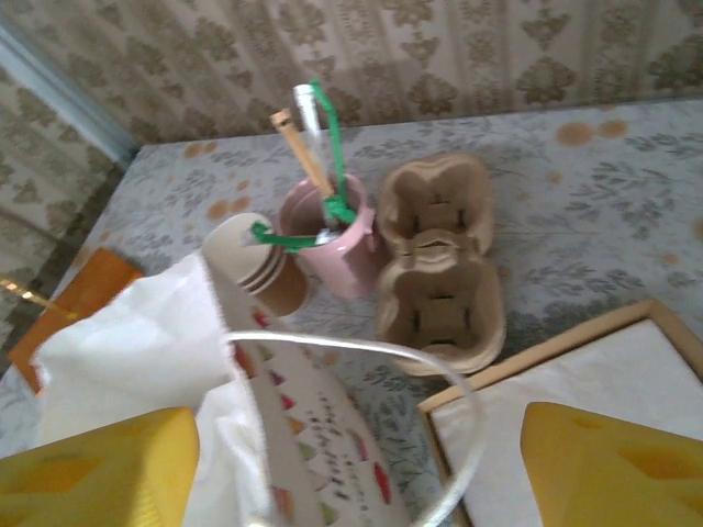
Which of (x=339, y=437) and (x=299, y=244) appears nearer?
(x=339, y=437)

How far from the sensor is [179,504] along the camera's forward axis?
8.6cm

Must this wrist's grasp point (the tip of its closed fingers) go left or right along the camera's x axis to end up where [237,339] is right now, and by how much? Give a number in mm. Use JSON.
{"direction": "left", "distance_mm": 55}

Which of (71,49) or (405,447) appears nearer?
(405,447)

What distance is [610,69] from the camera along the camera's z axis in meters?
0.495

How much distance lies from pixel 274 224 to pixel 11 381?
468mm

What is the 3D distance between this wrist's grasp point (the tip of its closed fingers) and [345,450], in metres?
0.180

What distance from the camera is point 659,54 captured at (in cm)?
46.6

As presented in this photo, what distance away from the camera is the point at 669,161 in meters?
0.444

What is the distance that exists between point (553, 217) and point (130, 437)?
46.7 cm

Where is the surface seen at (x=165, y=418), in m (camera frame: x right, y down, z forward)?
(-0.037, 0.030, 0.083)

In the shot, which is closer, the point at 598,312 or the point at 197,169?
the point at 598,312

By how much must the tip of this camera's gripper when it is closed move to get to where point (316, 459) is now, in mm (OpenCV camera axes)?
(-21, 66, 128)

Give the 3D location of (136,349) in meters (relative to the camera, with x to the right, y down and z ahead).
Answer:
(-0.133, 0.053, 0.260)

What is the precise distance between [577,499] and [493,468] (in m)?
0.300

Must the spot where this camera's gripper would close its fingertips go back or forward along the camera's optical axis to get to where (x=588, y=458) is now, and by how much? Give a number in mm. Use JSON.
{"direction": "back", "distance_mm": 24}

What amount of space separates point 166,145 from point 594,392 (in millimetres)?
798

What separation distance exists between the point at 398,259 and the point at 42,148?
2.355 ft

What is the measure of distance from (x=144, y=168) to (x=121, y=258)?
20.5cm

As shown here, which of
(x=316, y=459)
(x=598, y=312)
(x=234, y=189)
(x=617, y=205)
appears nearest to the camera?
(x=316, y=459)

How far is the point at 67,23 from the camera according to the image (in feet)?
2.098

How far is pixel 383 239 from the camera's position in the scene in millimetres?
443

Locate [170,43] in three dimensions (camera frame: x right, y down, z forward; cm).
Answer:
(-27.0, -32.3, 62.4)

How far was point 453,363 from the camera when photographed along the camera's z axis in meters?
0.334

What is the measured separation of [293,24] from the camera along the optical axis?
547mm

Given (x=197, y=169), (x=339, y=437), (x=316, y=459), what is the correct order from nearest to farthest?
(x=316, y=459), (x=339, y=437), (x=197, y=169)

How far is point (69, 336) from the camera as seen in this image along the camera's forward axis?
0.772ft
